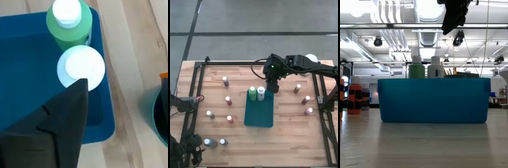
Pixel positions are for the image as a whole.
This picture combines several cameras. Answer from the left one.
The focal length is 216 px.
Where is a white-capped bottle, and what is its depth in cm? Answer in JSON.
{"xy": [81, 65], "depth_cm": 19.7}
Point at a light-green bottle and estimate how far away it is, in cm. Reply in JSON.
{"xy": [69, 22], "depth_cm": 20.7}
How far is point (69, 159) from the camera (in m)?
0.075
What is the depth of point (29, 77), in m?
0.350
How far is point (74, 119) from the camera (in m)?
0.080
